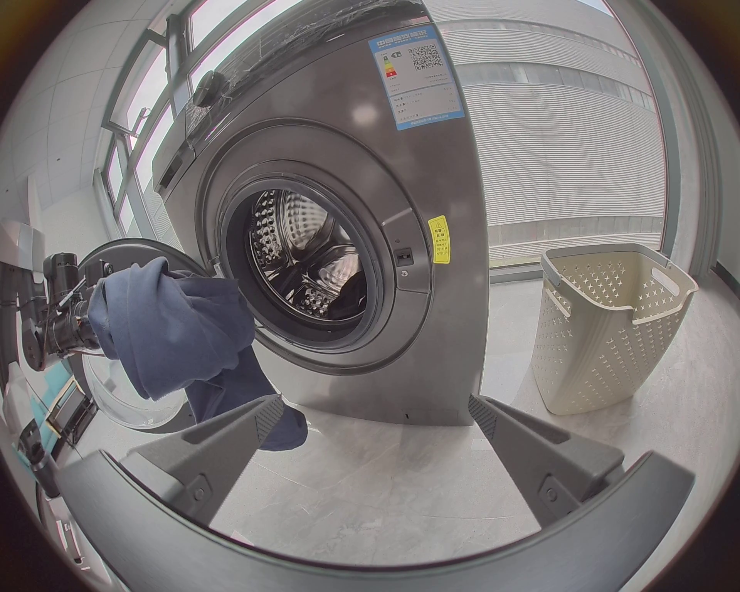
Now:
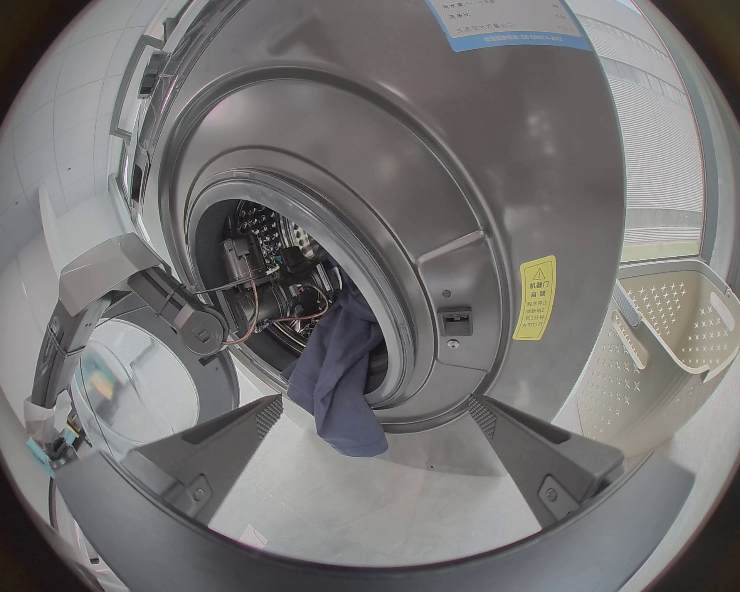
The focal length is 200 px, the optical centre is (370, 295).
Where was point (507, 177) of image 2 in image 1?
[418, 183]
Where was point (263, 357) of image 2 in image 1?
[268, 318]
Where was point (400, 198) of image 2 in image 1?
[374, 194]
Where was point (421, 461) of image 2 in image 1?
[398, 411]
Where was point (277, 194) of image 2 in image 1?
[310, 189]
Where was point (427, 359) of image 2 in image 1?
[391, 286]
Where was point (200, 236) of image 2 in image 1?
[236, 215]
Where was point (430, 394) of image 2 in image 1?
[396, 320]
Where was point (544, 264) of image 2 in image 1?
[440, 219]
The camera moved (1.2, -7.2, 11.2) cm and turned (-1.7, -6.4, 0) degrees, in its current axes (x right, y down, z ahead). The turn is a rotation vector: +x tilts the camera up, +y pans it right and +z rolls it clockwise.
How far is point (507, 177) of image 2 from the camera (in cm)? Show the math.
Match in image 1: (418, 183)
Lens distortion: too large to triangulate
Estimated depth ≈ 6.7 cm
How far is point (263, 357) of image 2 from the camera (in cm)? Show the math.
Match in image 1: (268, 318)
Lens distortion: too large to triangulate
Estimated depth ≈ 31.9 cm
